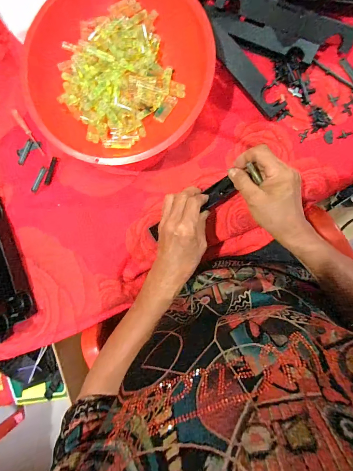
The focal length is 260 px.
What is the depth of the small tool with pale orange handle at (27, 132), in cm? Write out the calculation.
Edges: (12, 110), (45, 155)
Actual size ≈ 8.9 cm
Apparent size = √((45 − 12)² + (155 − 110)²) = 56 px
Depth = focal length × actual size / apparent size = 260 × 8.9 / 56 = 41.3 cm
